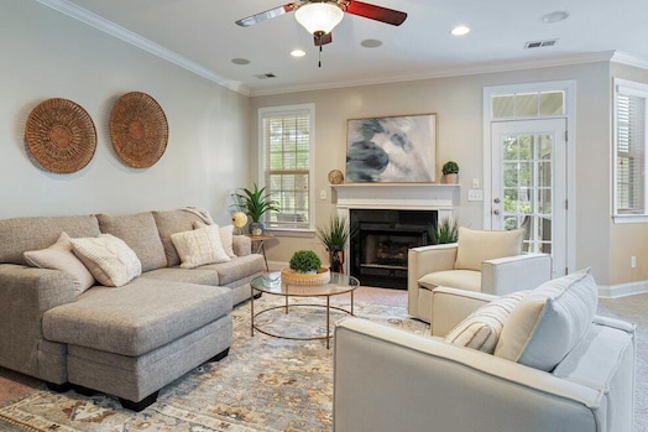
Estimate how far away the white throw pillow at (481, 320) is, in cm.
122.9
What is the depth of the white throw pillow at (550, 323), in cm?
110.4
